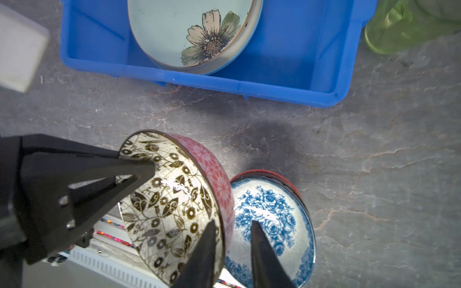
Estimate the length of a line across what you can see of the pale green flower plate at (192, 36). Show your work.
Actual size ≈ 17.8 cm
Opposite edges: (134, 37), (251, 37)
Size in the image = 251 - 134 = 117 px
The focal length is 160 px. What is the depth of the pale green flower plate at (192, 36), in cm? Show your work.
Depth = focal length * actual size / size in the image = 160 * 17.8 / 117 = 24.3 cm
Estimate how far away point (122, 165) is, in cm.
12.8
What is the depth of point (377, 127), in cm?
23.8
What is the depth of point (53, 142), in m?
0.114
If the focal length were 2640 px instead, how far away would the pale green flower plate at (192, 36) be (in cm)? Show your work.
Depth = focal length * actual size / size in the image = 2640 * 17.8 / 117 = 401.6 cm
